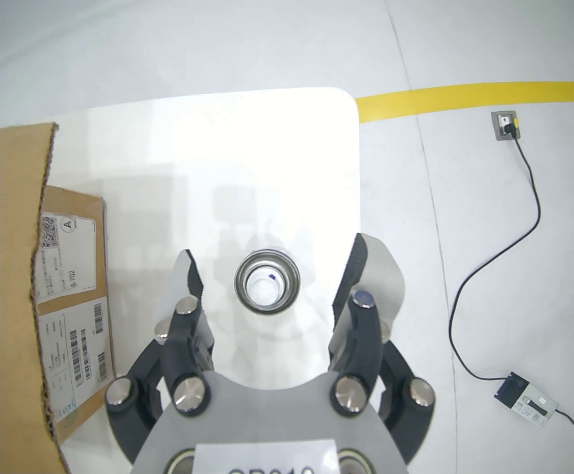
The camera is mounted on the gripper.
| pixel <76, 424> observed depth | 19.7cm |
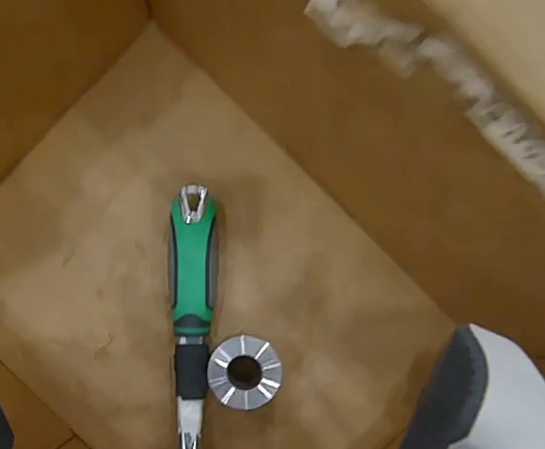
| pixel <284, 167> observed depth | 30.2cm |
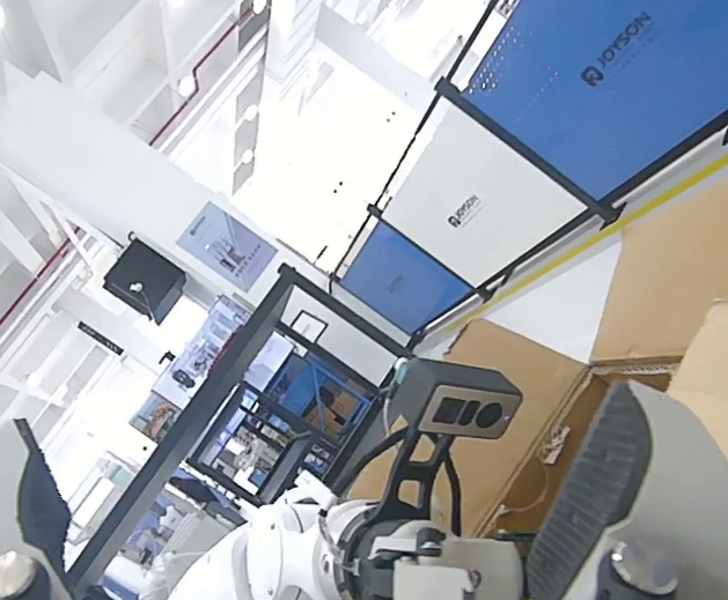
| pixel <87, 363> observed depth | 554.2cm |
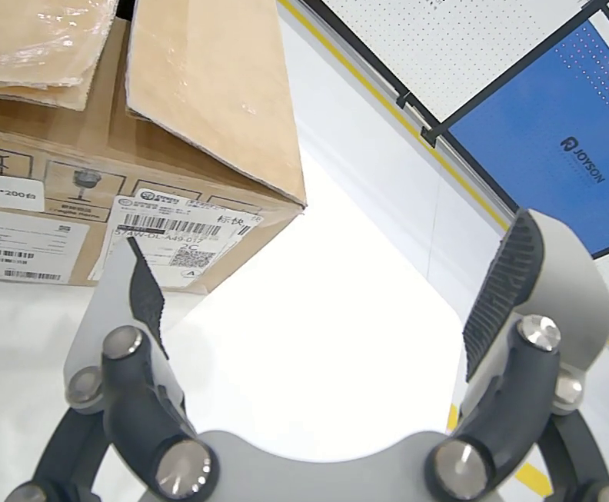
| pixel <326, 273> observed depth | 45.6cm |
